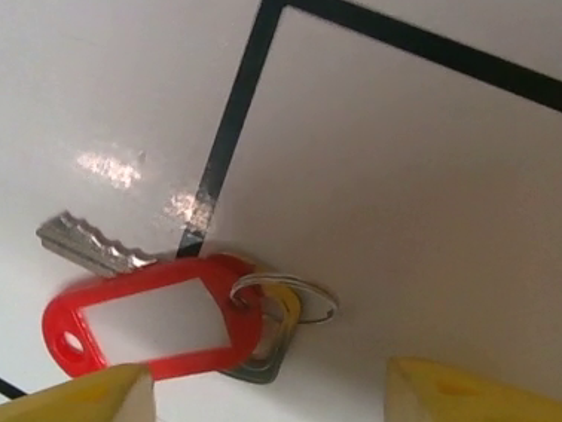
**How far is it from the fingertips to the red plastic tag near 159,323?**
2.8 centimetres

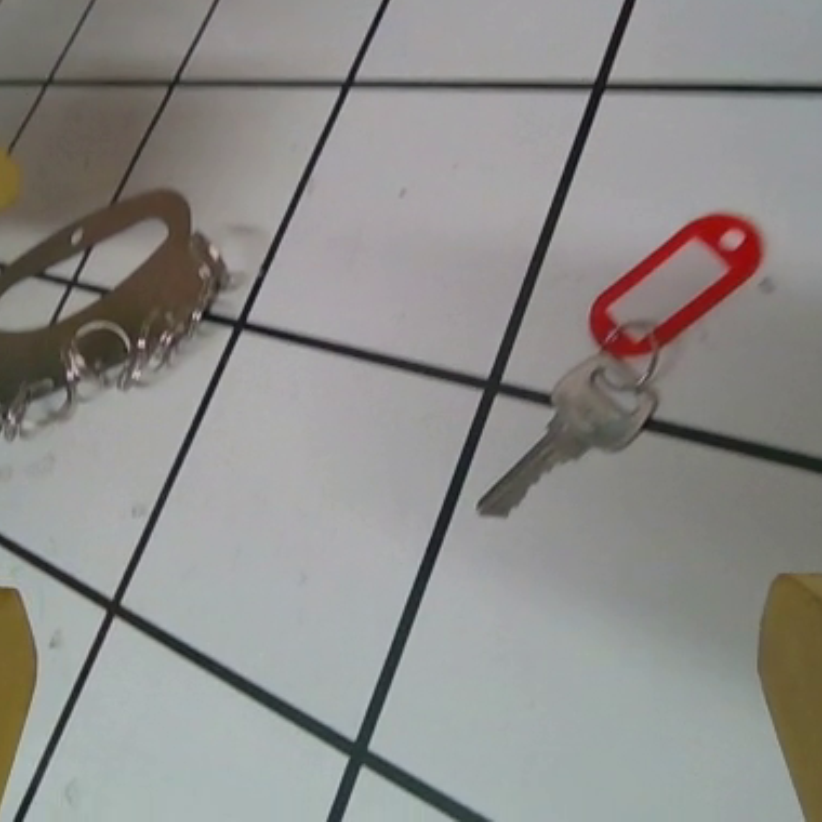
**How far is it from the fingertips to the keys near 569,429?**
13.6 centimetres

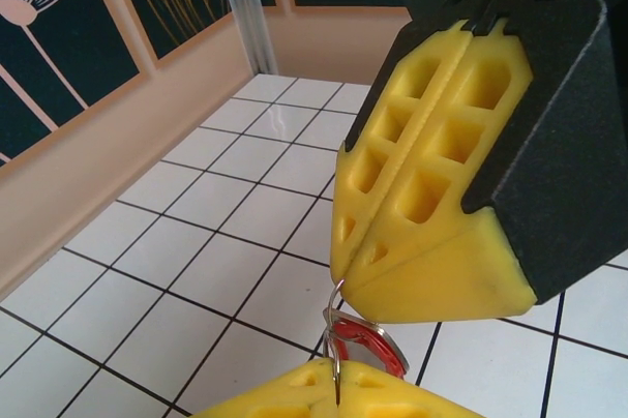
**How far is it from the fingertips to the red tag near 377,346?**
1.5 centimetres

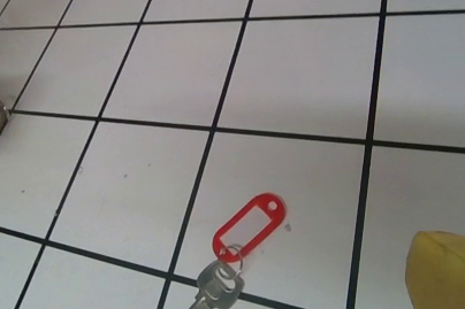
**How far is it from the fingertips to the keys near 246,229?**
18.3 centimetres

